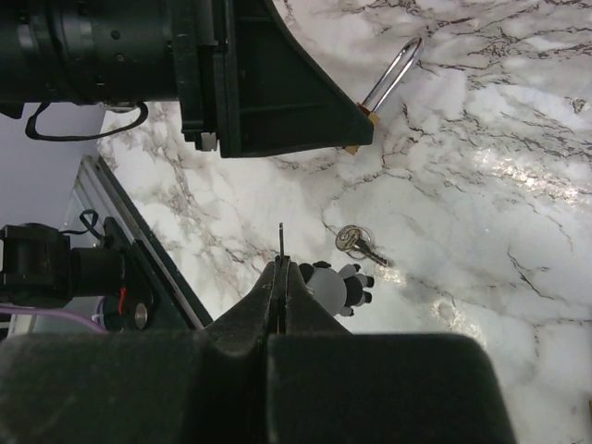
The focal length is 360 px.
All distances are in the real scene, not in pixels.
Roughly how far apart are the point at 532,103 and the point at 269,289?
171 mm

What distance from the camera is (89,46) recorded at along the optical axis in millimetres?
154

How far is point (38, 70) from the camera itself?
0.157m

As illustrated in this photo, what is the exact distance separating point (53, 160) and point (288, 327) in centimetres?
70.9

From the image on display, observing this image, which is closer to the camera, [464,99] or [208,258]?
[464,99]

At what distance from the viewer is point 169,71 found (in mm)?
167

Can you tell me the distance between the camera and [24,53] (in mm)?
151

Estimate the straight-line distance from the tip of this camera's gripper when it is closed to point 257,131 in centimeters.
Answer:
7.9

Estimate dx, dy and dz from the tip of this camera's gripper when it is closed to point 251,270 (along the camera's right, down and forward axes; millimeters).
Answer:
(-36, 21, 172)

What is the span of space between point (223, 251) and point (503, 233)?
0.243 meters

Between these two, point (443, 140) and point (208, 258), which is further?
point (208, 258)

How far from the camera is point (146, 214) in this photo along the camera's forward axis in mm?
471

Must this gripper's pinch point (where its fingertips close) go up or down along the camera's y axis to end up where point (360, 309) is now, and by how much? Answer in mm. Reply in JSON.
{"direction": "down", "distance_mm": 38}

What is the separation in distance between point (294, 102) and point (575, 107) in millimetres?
137

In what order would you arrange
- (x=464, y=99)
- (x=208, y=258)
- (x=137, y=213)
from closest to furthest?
(x=464, y=99), (x=208, y=258), (x=137, y=213)

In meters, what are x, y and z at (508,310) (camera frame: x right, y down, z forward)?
(0.108, 0.044, 0.185)

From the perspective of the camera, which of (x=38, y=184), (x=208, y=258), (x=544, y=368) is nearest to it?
(x=544, y=368)

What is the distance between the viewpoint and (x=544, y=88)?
0.183 m

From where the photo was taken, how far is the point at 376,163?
0.805 ft

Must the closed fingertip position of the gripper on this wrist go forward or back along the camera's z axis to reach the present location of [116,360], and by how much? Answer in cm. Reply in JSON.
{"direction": "back", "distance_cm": 11.6}

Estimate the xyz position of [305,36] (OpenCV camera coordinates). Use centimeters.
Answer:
(0.6, -15.7, 30.2)

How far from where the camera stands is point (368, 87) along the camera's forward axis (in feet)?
0.836

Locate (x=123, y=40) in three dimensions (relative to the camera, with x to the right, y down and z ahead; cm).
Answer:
(-7.6, -8.0, 15.6)

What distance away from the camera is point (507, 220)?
0.619 ft

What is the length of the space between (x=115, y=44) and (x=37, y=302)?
13.80 inches

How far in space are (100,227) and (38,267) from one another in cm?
20.1

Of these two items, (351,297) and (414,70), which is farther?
(414,70)
